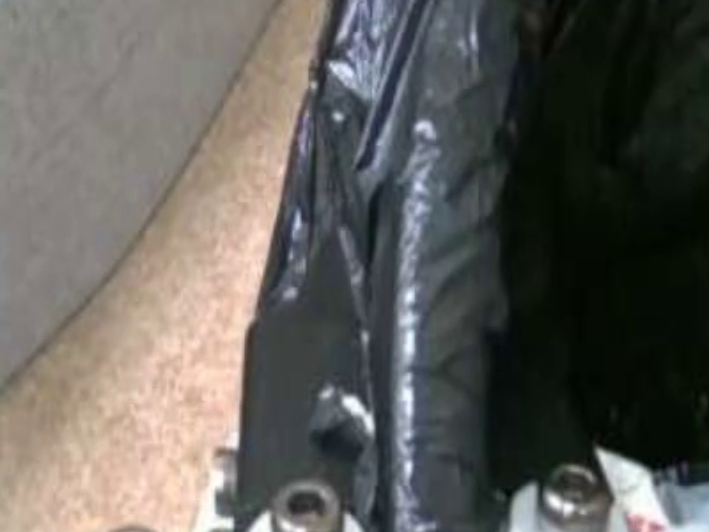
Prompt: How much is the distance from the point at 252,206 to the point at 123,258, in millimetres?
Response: Around 83mm.

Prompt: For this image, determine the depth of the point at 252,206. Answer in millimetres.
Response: The depth is 528mm.

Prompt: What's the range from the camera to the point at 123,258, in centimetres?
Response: Roughly 52cm from the viewpoint.

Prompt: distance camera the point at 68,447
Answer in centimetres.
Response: It's about 46cm away.

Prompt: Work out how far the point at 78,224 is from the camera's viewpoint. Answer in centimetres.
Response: 47cm, roughly.

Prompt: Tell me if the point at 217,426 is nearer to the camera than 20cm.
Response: No

